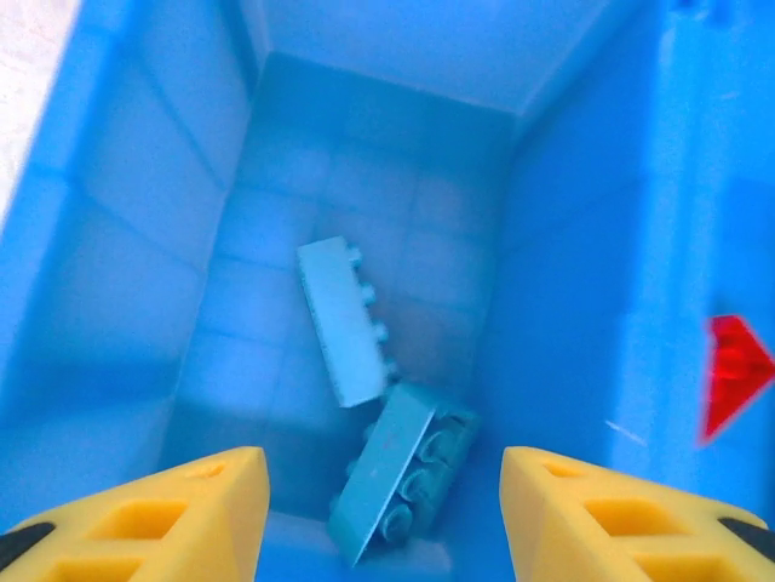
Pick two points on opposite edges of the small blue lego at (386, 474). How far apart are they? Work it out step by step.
True span ≈ 3.6 cm
Edge pixels: (356, 459), (442, 502)
Span in pixels = √((442 - 356)² + (502 - 459)²) = 96 px
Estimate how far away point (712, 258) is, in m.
0.117
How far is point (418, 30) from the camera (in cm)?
18.9
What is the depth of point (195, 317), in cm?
20.3
